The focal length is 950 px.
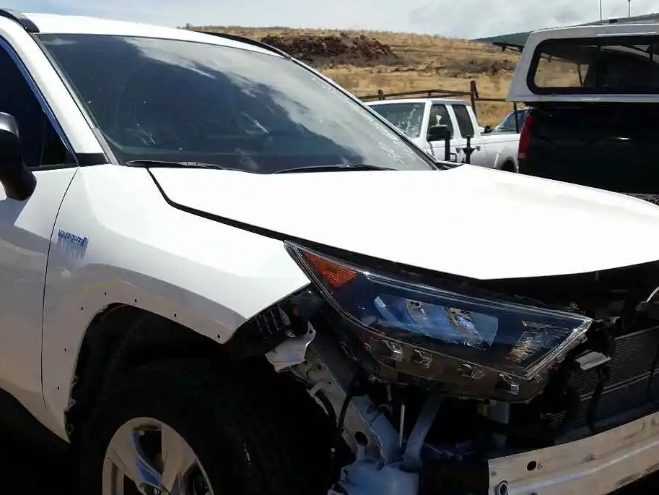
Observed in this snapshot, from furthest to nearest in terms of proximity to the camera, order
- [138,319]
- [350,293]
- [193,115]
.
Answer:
[193,115]
[138,319]
[350,293]

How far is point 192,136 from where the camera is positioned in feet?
11.1

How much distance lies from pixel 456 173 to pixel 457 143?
401 inches

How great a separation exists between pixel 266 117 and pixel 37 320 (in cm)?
122

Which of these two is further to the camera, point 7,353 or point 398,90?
point 398,90

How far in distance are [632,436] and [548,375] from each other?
544mm

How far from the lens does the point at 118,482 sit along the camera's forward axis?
284cm

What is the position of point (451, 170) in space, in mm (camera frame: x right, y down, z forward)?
(498, -315, 3986)

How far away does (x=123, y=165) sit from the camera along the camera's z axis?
3036mm

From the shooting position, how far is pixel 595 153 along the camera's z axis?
24.4ft

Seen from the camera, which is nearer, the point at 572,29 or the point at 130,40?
the point at 130,40

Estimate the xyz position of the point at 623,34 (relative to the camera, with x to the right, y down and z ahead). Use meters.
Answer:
(2.31, -1.68, 7.83)

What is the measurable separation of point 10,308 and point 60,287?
0.34 meters

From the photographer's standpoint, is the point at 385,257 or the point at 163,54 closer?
the point at 385,257

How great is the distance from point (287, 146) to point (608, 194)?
126cm

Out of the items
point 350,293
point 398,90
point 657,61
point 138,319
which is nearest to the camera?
point 350,293

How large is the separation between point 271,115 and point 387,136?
653 millimetres

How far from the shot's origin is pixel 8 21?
12.0ft

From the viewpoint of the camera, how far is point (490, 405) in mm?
2417

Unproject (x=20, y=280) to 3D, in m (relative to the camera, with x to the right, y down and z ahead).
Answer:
(-1.04, 0.11, 3.13)

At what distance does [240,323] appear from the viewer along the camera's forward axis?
2413 mm

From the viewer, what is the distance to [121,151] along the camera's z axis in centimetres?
314

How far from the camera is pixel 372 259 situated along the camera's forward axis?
7.98ft
